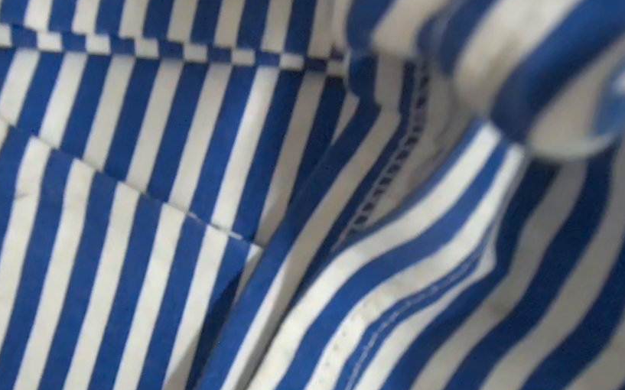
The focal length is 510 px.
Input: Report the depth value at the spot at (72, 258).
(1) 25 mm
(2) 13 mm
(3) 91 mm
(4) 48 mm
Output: 3
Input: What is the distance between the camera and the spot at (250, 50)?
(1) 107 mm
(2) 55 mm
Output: 1
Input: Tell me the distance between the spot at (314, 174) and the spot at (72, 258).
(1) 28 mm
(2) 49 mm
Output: 2
